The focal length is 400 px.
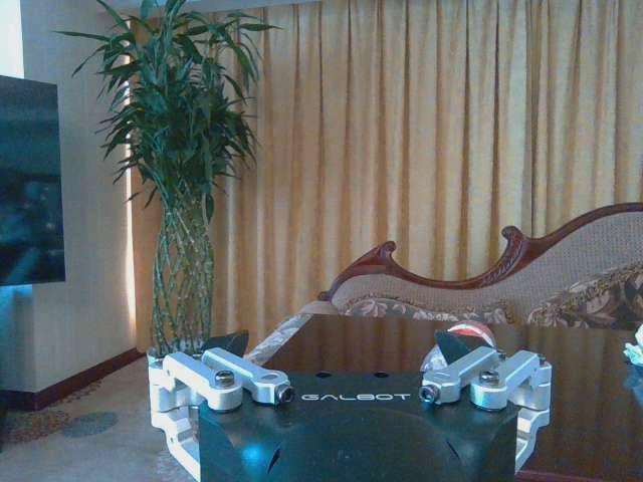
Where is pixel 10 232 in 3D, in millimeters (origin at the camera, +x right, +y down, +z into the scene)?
(-1411, -60, 1765)

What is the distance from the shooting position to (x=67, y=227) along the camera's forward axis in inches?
87.80

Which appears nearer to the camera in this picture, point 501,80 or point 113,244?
point 501,80

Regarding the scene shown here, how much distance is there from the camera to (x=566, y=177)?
2252 mm

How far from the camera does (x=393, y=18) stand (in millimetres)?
2344

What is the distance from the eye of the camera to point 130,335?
272.2cm

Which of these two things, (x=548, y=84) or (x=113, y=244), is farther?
(x=113, y=244)

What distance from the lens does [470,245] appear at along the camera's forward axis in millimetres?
2317

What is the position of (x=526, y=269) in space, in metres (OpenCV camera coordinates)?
(0.918, 0.107, 1.779)

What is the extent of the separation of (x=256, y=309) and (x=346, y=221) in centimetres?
82.2

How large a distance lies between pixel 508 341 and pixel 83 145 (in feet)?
8.314

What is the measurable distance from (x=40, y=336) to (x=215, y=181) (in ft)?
4.265

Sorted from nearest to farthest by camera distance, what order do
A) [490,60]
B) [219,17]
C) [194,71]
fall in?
[194,71]
[490,60]
[219,17]

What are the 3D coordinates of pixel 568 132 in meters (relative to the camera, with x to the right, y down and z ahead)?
(1.385, -0.646, 2.224)

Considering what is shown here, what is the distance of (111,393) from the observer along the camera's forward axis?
2246 mm

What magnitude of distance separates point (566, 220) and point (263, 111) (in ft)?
6.276

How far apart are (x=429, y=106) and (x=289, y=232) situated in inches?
44.85

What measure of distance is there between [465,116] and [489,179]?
1.286 feet

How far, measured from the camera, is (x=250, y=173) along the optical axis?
2.565m

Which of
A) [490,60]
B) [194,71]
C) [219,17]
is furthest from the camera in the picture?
[219,17]

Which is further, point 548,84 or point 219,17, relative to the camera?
point 219,17

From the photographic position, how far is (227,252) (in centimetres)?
260.0

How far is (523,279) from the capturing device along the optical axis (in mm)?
1764
